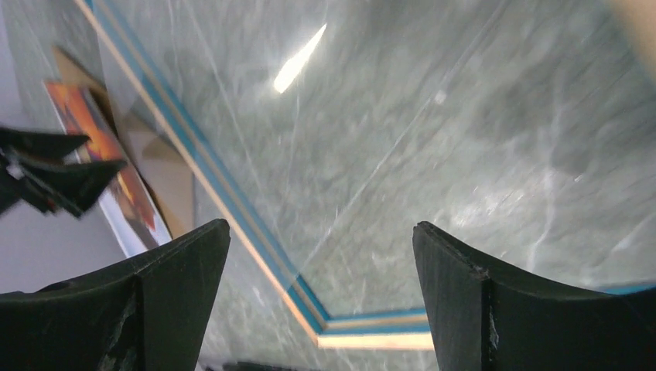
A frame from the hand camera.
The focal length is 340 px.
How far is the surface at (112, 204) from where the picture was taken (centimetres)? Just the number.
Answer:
64.8
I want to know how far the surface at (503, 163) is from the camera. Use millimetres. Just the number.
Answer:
170
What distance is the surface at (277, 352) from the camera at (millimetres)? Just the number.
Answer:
482
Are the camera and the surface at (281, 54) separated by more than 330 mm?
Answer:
nope
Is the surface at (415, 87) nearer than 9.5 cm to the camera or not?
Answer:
nope
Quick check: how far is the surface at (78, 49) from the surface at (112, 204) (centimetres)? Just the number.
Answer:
32.6
